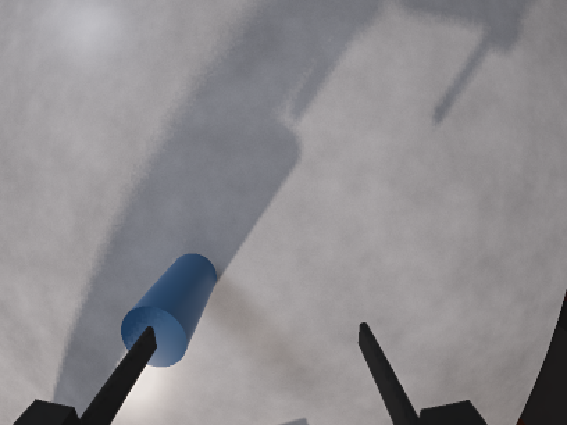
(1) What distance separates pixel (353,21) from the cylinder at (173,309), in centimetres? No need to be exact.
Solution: 21 cm
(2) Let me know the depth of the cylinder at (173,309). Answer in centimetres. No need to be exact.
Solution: 14 cm
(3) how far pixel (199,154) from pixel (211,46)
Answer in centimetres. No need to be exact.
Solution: 7 cm
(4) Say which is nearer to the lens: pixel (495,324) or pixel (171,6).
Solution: Pixel (171,6)
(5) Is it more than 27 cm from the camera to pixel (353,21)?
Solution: No
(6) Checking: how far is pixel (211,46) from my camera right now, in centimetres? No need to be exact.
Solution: 20 cm
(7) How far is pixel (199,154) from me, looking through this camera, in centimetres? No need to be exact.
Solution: 21 cm
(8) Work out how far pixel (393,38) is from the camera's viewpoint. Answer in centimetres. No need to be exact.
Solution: 21 cm
